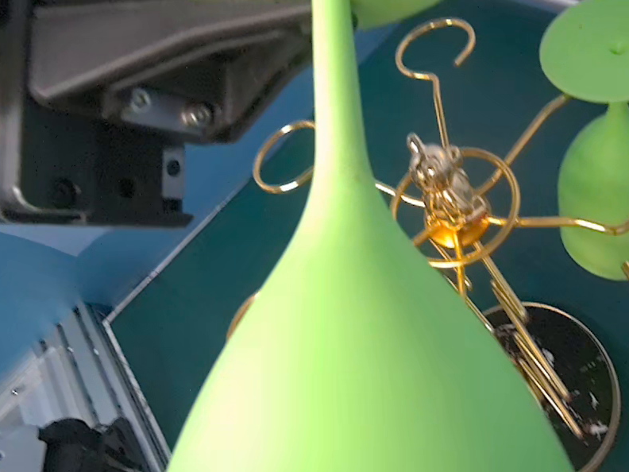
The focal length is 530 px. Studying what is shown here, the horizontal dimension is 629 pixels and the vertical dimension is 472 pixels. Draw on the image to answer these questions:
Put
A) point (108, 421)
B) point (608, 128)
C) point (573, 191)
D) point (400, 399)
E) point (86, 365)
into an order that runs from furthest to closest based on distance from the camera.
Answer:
point (86, 365) → point (108, 421) → point (573, 191) → point (608, 128) → point (400, 399)

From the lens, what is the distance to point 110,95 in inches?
5.66

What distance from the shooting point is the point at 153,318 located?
757 mm

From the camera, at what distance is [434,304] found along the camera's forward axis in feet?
0.27

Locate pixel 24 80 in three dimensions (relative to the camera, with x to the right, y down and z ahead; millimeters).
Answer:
(-73, -38, 144)

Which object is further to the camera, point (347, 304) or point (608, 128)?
point (608, 128)

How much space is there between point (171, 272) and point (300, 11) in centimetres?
70.0

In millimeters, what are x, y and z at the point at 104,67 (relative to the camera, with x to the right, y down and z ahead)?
(-50, -39, 135)

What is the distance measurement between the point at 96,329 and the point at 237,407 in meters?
0.78

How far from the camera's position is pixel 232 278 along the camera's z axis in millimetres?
727

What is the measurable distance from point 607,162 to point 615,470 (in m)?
0.26

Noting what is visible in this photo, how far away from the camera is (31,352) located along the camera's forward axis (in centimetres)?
83.2

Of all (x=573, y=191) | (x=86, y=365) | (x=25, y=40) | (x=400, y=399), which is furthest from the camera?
(x=86, y=365)

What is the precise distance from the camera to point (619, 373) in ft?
1.48

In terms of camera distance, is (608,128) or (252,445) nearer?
(252,445)

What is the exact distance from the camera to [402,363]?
0.243 ft

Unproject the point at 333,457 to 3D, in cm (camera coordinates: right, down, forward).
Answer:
(0.3, 2.6, 6.9)

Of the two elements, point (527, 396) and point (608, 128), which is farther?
point (608, 128)

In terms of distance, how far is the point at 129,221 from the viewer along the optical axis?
167 mm

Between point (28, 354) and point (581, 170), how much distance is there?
796 mm

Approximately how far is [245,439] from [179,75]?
0.11 metres

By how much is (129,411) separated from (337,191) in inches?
26.45

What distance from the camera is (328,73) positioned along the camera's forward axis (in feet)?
0.33
